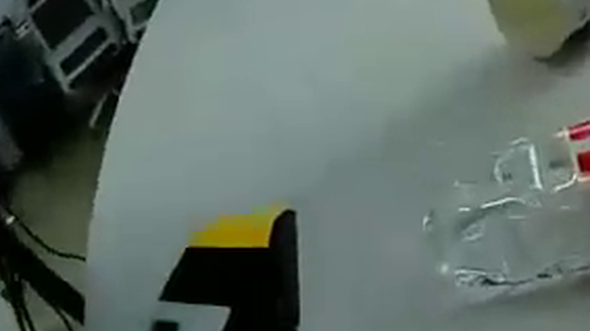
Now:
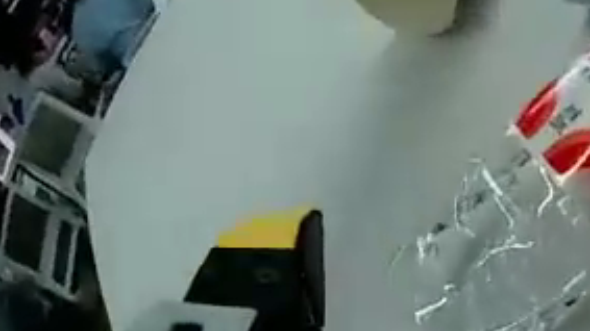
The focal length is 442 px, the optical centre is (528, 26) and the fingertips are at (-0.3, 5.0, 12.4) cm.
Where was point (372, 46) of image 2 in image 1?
[483, 42]
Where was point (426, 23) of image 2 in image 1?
[534, 46]
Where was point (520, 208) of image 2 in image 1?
[542, 182]
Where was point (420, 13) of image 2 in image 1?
[533, 35]
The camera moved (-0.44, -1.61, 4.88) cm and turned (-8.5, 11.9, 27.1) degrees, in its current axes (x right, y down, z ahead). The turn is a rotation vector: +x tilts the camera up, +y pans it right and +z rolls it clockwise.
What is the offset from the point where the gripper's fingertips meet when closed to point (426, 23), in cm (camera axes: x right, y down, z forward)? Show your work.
In image 1: (534, 46)
Lens distortion: small
Without the rotation = (534, 46) rotated by (8.5, -11.9, -27.1) degrees = (437, -1)
Shift in y = -1 − 23 = -24 px
Pixels from centre = -1 − 26 = -27 px
Depth = (focal length × move down − pixels from centre × move ahead) ÷ shift = (442 × (-1.61) − (-27) × 4.88) ÷ (-24) = (-711.62 − (-131.76)) ÷ (-24) = -579.86 ÷ (-24) = 24.2 cm
Right of the camera = (x − centre x) × depth ÷ focal length = (426 − 528) × 24.2 ÷ 442 = -5.6 cm
Down from the camera = (y − centre y) × depth ÷ focal length = (23 − 26) × 24.2 ÷ 442 = -0.2 cm
Offset = (right, down, depth) − fingertips = (-5.6, -0.2, 24.2) − (-0.3, 5.0, 12.4) = (-5.3, -5.2, 11.8) cm
Between the fingers? no
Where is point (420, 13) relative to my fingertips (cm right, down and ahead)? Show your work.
In image 1: (533, 35)
Lens distortion: small
Without the rotation = (533, 35) rotated by (8.5, -11.9, -27.1) degrees = (431, -11)
Shift in y = -11 − 13 = -24 px
Pixels from centre = -11 − 26 = -37 px
Depth = (focal length × move down − pixels from centre × move ahead) ÷ shift = (442 × (-1.61) − (-37) × 4.88) ÷ (-24) = (-711.62 − (-180.56)) ÷ (-24) = -531.06 ÷ (-24) = 22.1 cm
Right of the camera = (x − centre x) × depth ÷ focal length = (420 − 528) × 22.1 ÷ 442 = -5.4 cm
Down from the camera = (y − centre y) × depth ÷ focal length = (13 − 26) × 22.1 ÷ 442 = -0.7 cm
Offset = (right, down, depth) − fingertips = (-5.4, -0.7, 22.1) − (-0.3, 5.0, 12.4) = (-5.1, -5.7, 9.7) cm
Between the fingers? no
